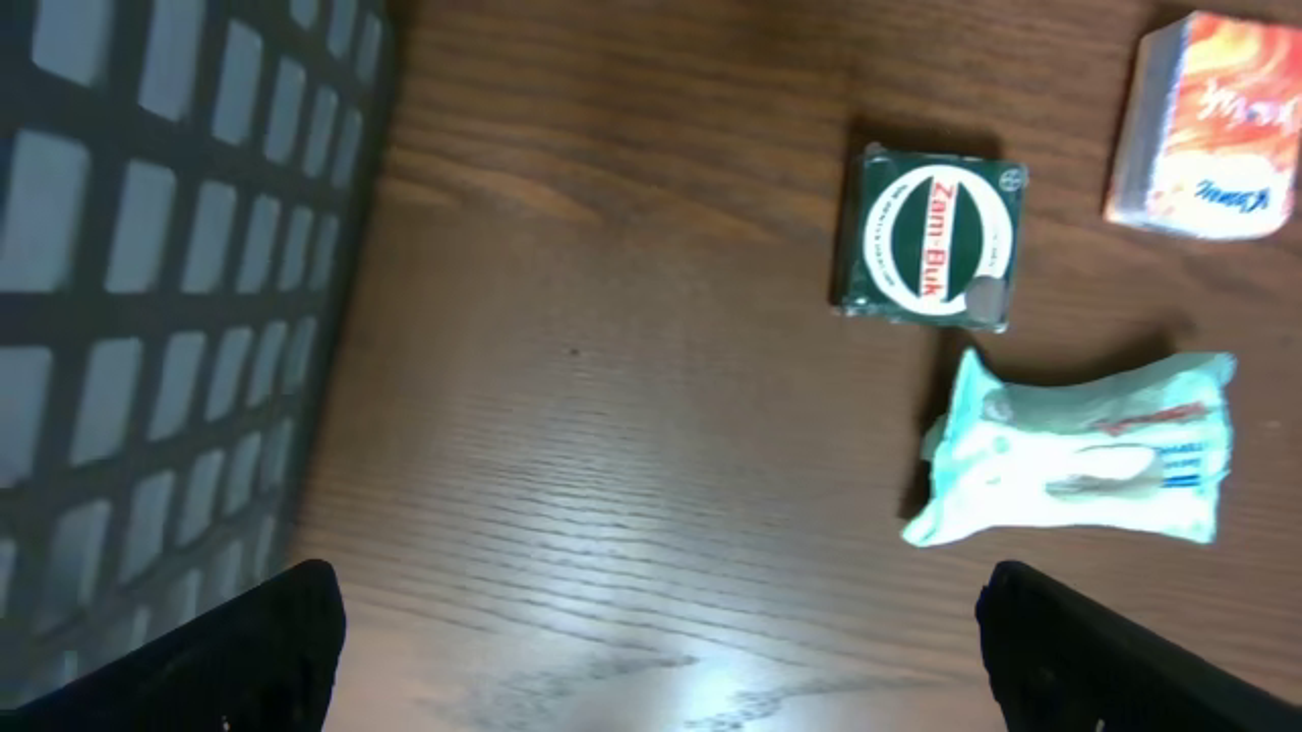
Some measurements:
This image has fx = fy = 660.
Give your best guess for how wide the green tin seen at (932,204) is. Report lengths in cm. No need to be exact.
about 6 centimeters
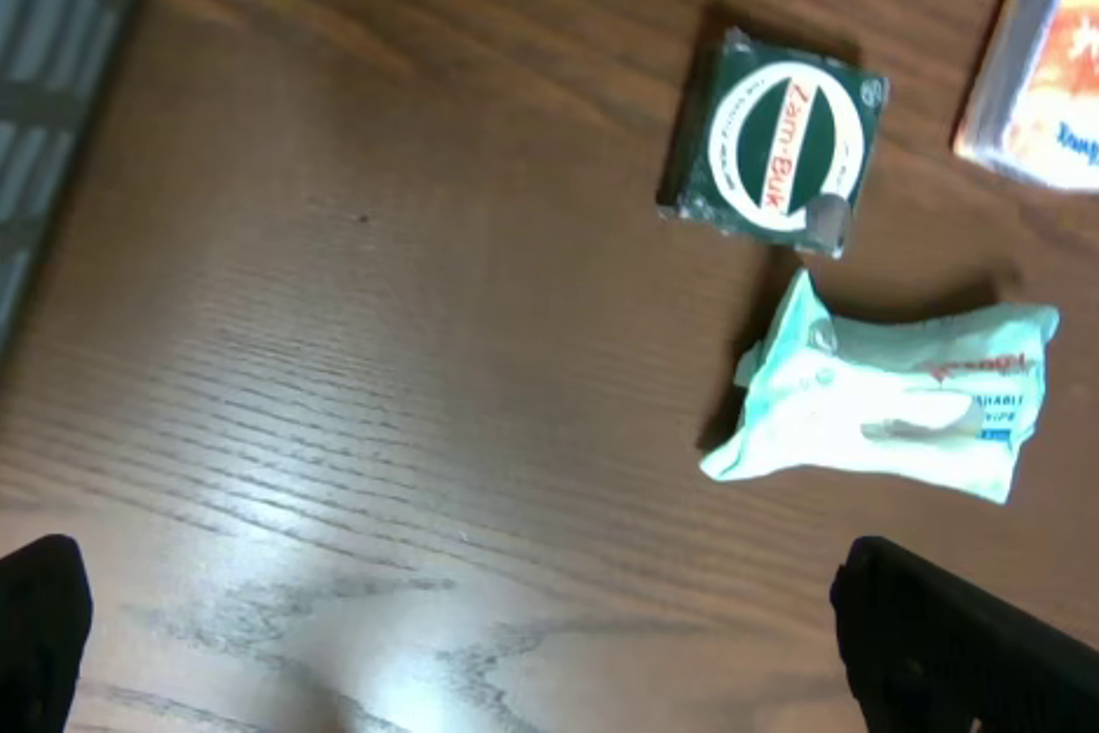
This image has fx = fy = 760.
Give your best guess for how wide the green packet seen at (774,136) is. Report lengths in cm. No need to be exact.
about 6 centimeters
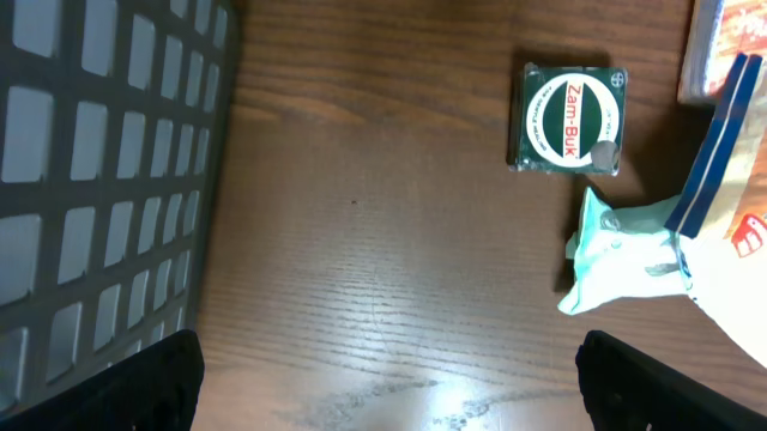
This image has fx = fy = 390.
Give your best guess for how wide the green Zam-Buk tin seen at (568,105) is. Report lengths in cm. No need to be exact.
about 6 centimeters
